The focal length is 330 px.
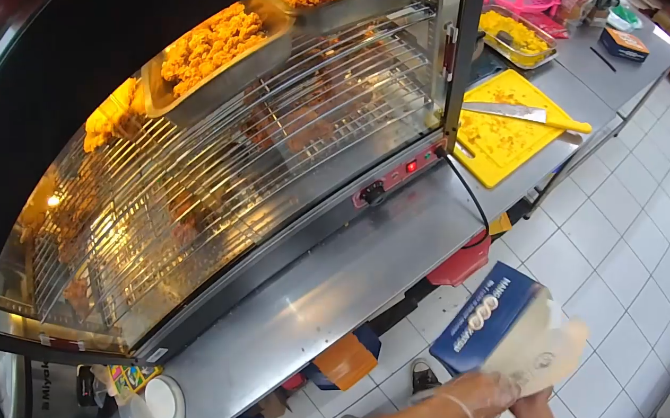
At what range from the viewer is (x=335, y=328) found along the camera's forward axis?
24.26 inches

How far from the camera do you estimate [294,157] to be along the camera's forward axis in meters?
0.62

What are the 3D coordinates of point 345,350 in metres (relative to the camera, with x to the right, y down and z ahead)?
(0.021, 0.480, 1.043)

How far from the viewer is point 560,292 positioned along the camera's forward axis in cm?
122.3

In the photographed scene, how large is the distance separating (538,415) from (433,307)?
1.06m

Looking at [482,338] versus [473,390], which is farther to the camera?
[482,338]

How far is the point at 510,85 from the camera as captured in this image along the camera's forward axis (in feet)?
2.49

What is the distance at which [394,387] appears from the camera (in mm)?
1252

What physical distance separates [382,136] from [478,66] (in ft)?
1.51

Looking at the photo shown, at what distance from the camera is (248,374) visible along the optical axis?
0.63 meters

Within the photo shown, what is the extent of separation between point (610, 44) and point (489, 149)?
2.581 feet

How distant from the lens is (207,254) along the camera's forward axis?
0.60 m

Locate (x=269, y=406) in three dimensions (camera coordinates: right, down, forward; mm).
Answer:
(-313, 780, 1140)

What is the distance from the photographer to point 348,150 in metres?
0.63

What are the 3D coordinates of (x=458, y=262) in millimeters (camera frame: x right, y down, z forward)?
(450, 193, 1116)

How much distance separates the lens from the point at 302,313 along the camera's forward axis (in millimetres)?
645

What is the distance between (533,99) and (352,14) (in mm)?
607

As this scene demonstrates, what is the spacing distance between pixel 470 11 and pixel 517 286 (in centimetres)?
40.8

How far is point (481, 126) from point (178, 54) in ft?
2.21
